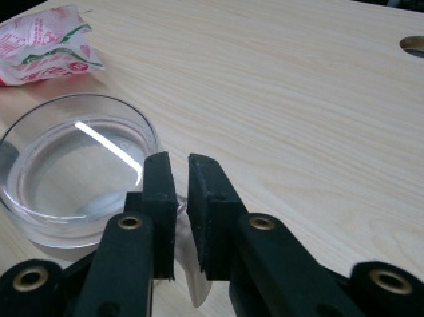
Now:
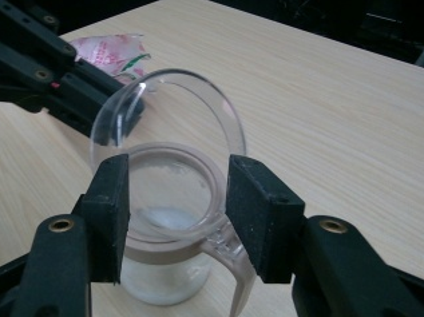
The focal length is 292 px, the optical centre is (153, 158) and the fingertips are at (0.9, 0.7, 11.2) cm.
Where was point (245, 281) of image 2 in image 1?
[194, 272]
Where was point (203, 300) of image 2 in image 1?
[169, 288]
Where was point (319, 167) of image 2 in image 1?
[286, 125]
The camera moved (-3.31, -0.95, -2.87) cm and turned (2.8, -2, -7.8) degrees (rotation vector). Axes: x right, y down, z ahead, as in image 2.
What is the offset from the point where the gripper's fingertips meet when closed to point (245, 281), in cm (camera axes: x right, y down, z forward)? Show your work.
Same point in image 1: (194, 272)
Lens distortion: small
Corrected for the turn = (194, 272) rotated by (-2.8, 2, 7.8) degrees = (188, 295)
Shift in x = 188 - 245 = -57 px
Pixels from centre = 188 - 153 = 35 px
Depth = (focal length * move right - pixels from centre * move ahead) / shift = (292 * (-3.31) - 35 * (-2.87)) / (-57) = (-966.52 - (-100.45)) / (-57) = -866.07 / (-57) = 15.2 cm
Right of the camera = (x - centre x) * depth / focal length = (245 - 153) * 15.2 / 292 = 4.8 cm
Down from the camera = (y - centre y) * depth / focal length = (281 - 158) * 15.2 / 292 = 6.4 cm
From the fingertips = (right, down, depth) - fingertips = (4.8, 6.4, 15.2) - (0.9, 0.7, 11.2) = (3.9, 5.7, 4.0) cm
Between the fingers? no
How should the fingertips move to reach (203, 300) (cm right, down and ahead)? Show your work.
Same point in image 1: (169, 288)
Lens distortion: small
Corrected for the turn = (169, 288) rotated by (-2.8, 2, 7.8) degrees = (160, 307)
Shift in x = 160 - 203 = -43 px
Pixels from centre = 160 - 153 = 7 px
Depth = (focal length * move right - pixels from centre * move ahead) / shift = (292 * (-3.31) - 7 * (-2.87)) / (-43) = (-966.52 - (-20.09)) / (-43) = -946.43 / (-43) = 22.0 cm
Right of the camera = (x - centre x) * depth / focal length = (203 - 153) * 22.0 / 292 = 3.8 cm
Down from the camera = (y - centre y) * depth / focal length = (300 - 158) * 22.0 / 292 = 10.7 cm
From the fingertips = (right, down, depth) - fingertips = (3.8, 10.7, 22.0) - (0.9, 0.7, 11.2) = (2.9, 10.0, 10.8) cm
Between the fingers? no
